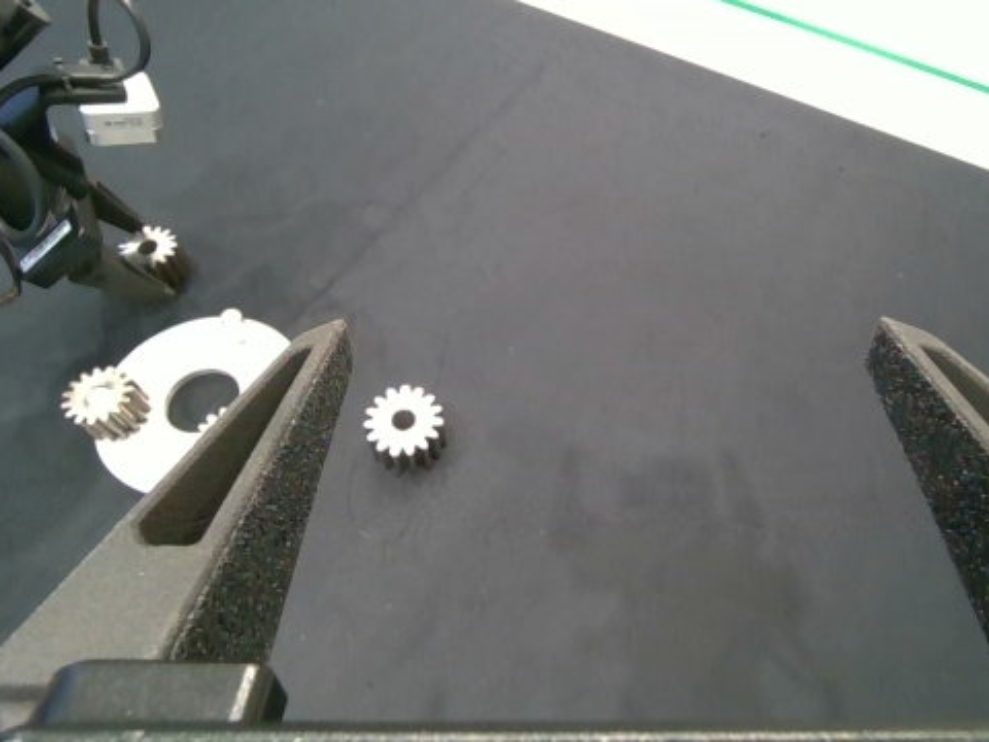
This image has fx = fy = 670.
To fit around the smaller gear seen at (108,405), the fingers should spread 4.8 centimeters.
